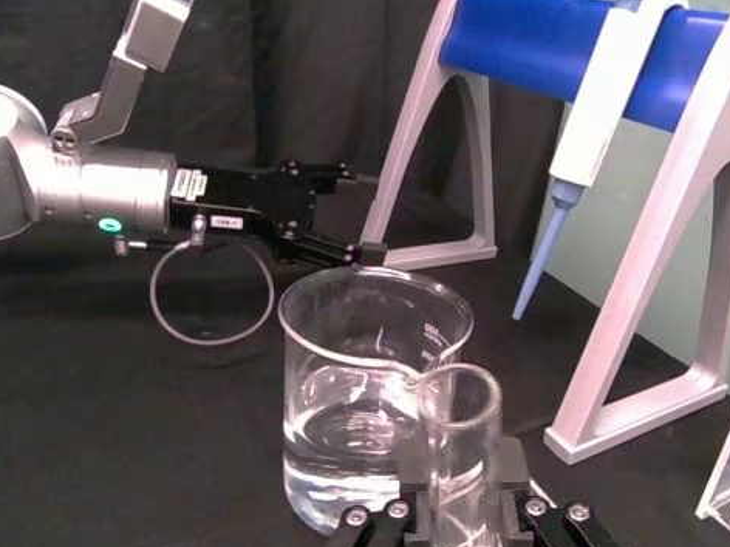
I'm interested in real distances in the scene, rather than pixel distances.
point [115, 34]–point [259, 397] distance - 22 inches
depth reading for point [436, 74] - 21 inches
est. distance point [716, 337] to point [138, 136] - 28 inches
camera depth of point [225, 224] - 17 inches
